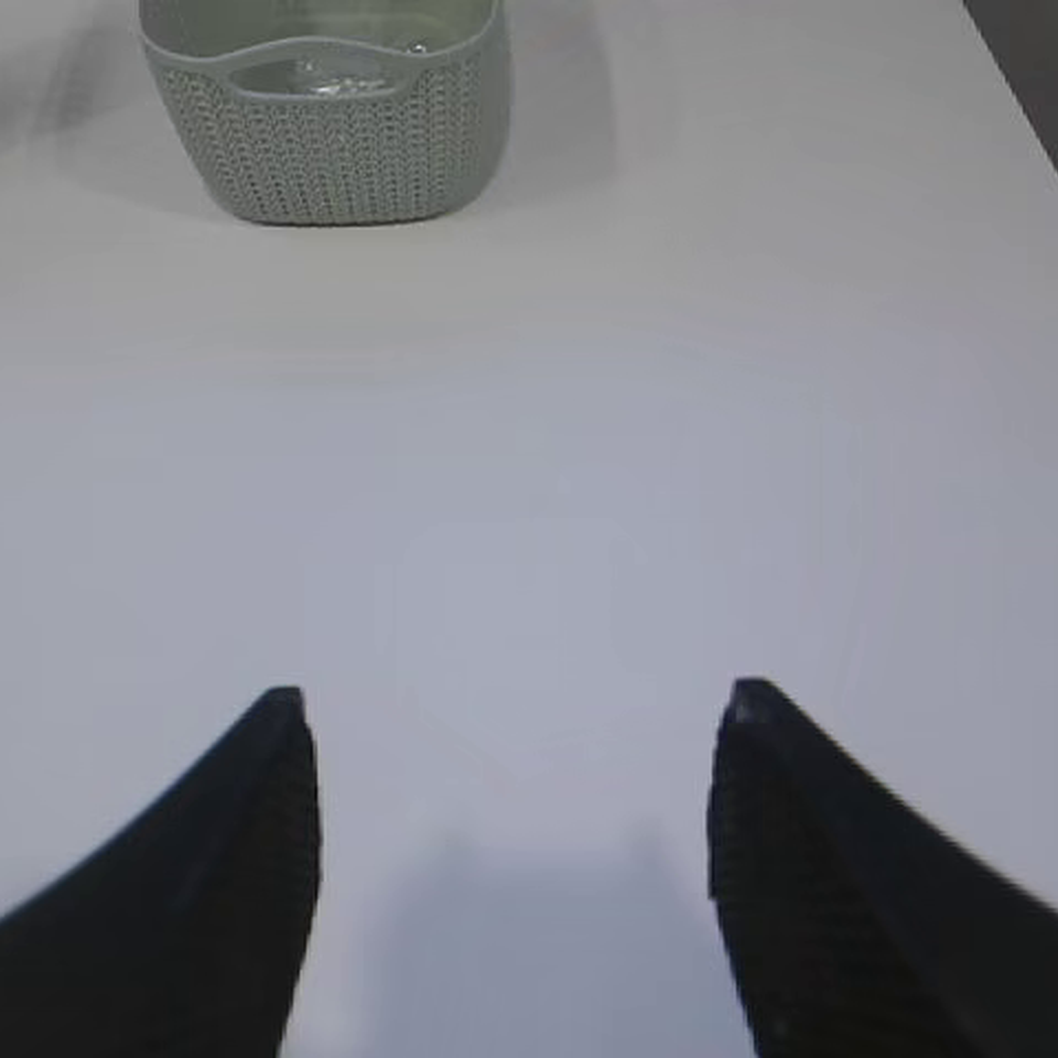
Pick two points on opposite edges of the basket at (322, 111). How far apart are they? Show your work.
Physical span ≈ 14.7 cm
Edges: (170, 112), (508, 112)
Apparent span = 508 - 170 = 338 px
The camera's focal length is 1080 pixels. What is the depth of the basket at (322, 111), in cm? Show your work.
Depth = focal length * physical span / apparent span = 1080 * 14.7 / 338 = 47.0 cm
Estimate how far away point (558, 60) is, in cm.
59.1
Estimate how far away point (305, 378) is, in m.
0.45
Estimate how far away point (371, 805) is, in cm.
33.9
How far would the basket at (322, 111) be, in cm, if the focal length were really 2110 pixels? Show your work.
Depth = focal length * physical span / apparent span = 2110 * 14.7 / 338 = 91.8 cm
